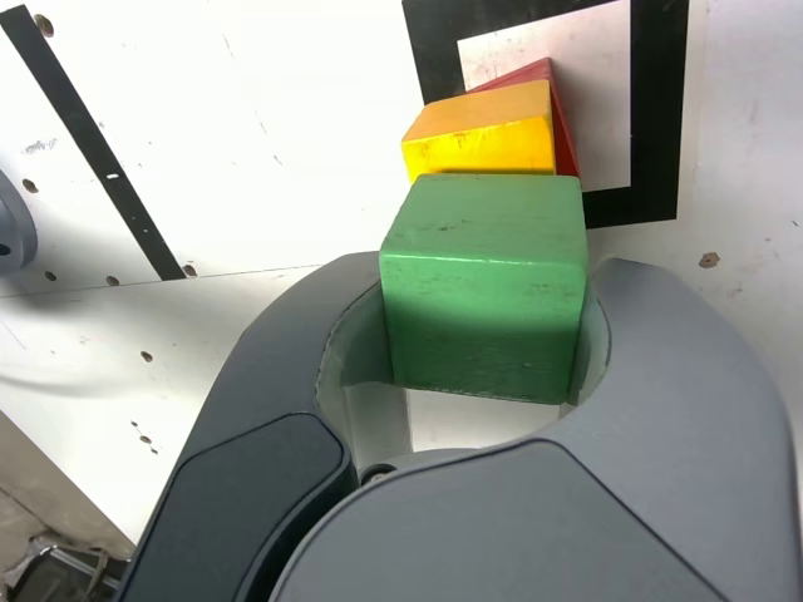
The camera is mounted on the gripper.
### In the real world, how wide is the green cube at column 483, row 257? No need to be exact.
4 cm

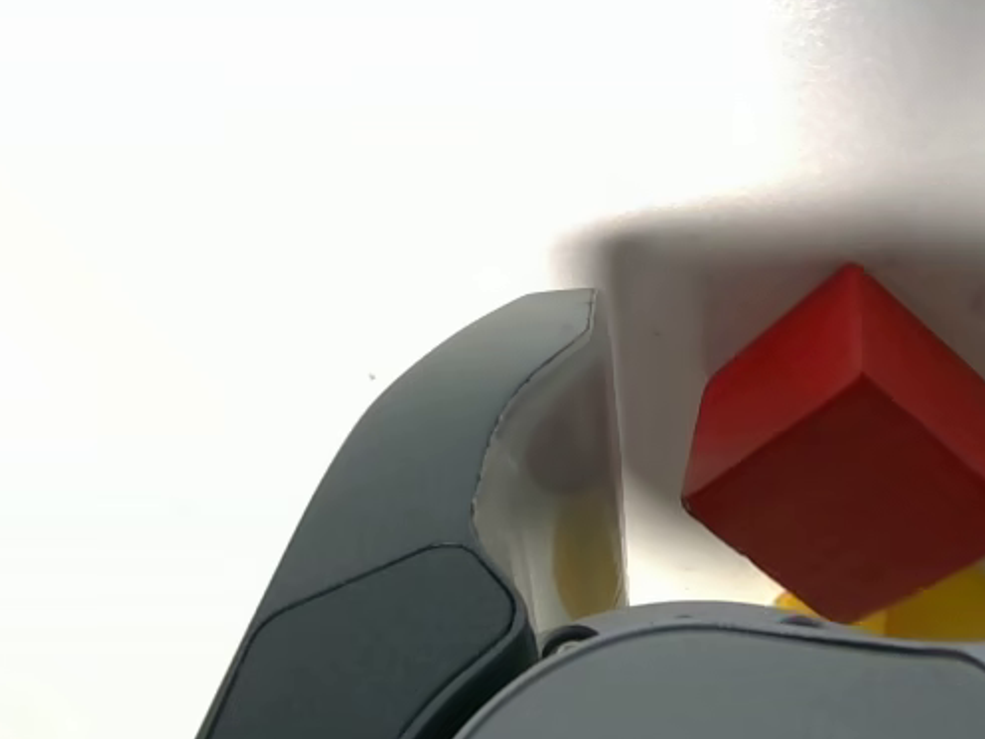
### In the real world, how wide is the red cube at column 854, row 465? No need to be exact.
5 cm

